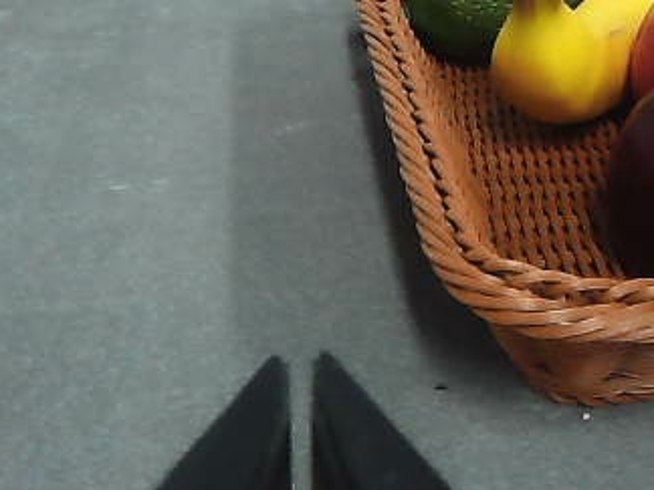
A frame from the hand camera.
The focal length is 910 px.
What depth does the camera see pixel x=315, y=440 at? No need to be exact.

Somewhere near 11 centimeters.

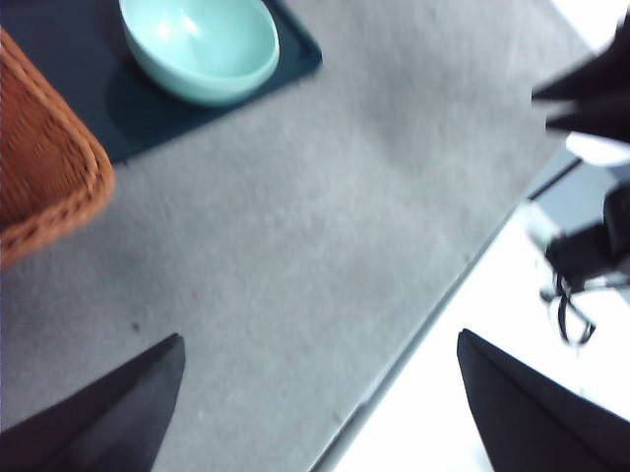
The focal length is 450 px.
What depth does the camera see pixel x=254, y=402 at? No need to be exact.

Somewhere near 31 centimeters.

